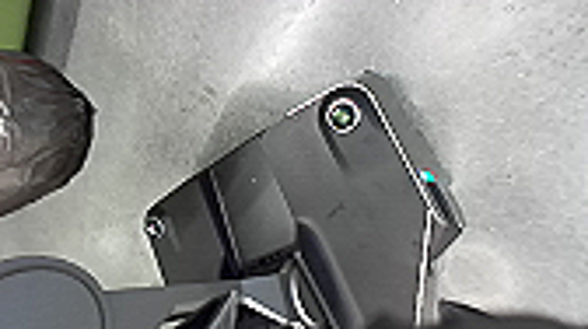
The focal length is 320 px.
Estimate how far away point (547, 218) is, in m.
0.657
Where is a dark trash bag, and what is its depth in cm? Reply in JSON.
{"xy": [47, 110], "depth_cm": 48.6}
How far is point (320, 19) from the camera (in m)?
0.796
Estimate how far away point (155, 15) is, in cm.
103.2
